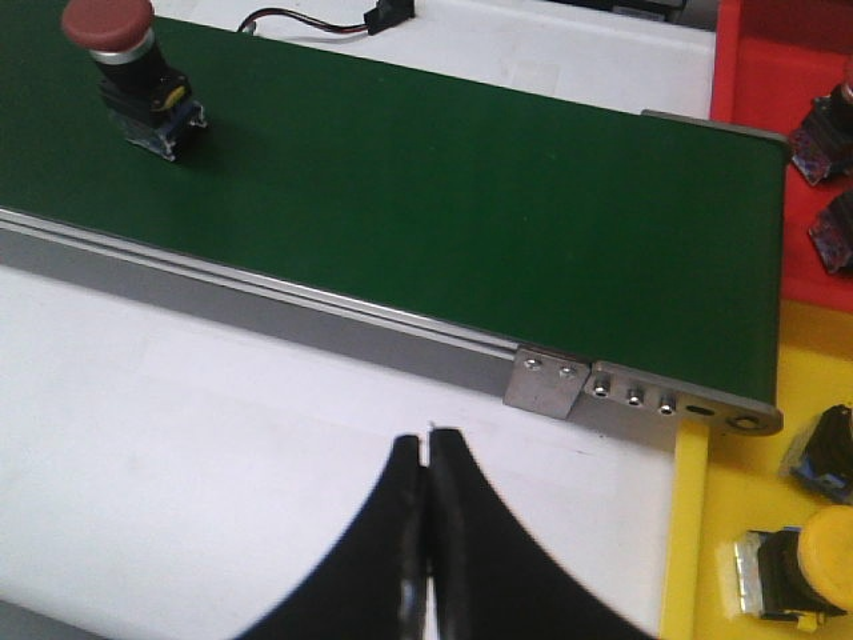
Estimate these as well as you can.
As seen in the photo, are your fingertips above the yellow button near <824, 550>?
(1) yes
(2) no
1
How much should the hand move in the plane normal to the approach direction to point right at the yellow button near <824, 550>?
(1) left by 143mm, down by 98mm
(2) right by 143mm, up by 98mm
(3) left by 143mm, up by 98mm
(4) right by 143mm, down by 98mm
4
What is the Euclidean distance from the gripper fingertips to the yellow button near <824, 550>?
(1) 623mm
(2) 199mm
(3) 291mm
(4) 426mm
2
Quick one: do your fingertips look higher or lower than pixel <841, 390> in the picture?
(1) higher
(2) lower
2
